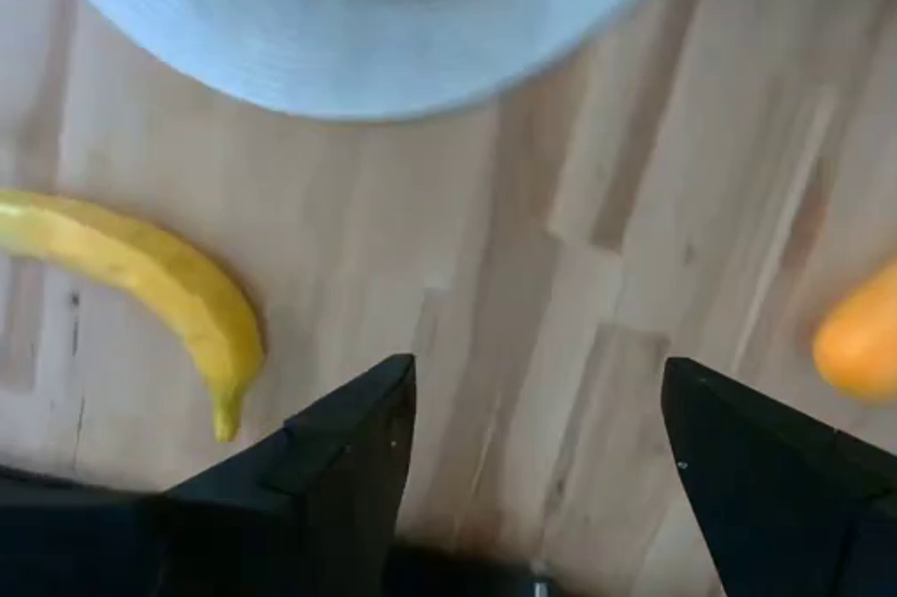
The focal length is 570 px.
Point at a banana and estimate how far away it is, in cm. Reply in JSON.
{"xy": [127, 270], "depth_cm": 28.7}
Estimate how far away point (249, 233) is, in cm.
31.9
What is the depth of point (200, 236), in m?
0.32
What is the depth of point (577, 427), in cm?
34.8
